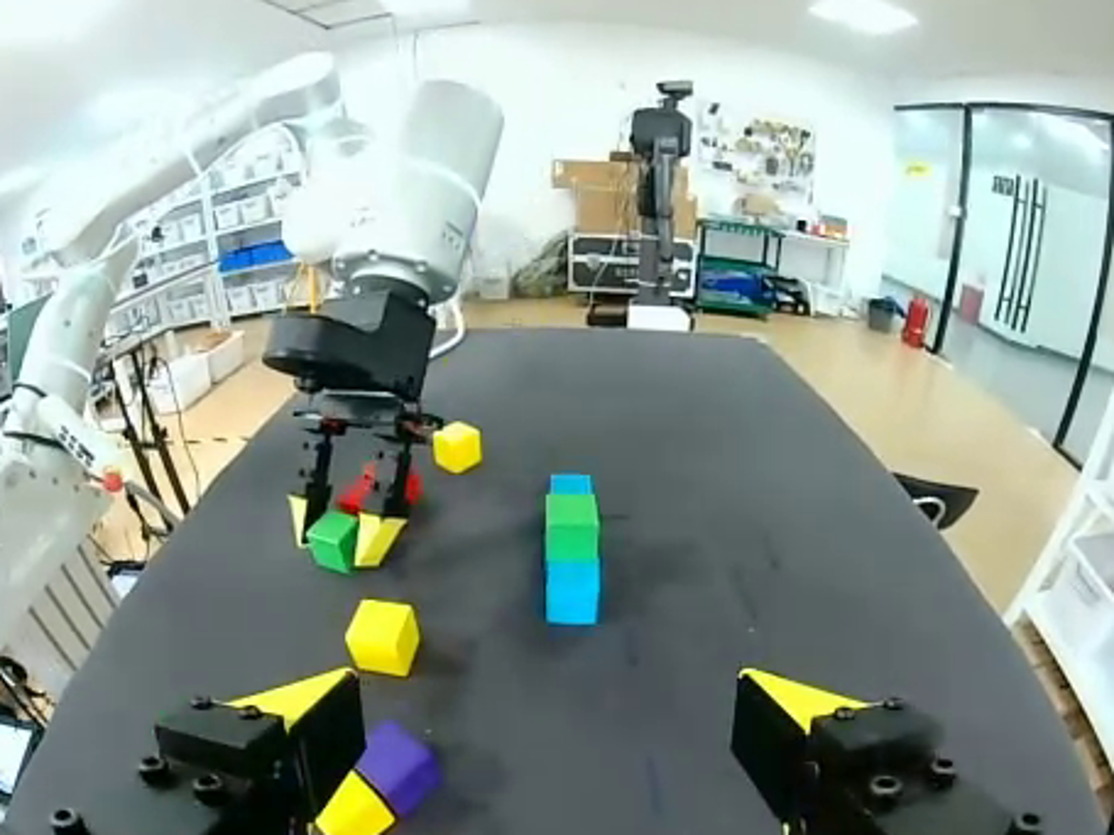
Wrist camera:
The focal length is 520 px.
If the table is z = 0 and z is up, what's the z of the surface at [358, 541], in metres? Its height is 0.025 m.
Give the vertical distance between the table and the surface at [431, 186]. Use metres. It's 0.240 m up.
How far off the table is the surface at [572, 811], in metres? It's 0.000 m up.
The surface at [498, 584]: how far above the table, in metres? It's 0.000 m up.
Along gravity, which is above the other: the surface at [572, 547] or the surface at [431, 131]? It's the surface at [431, 131].
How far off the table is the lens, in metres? The camera is at 0.237 m.
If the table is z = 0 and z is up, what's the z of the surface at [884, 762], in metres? It's 0.170 m up.
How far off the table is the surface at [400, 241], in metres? Its height is 0.203 m.
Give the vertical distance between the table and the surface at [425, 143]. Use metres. It's 0.274 m up.
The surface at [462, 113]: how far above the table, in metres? It's 0.301 m up.
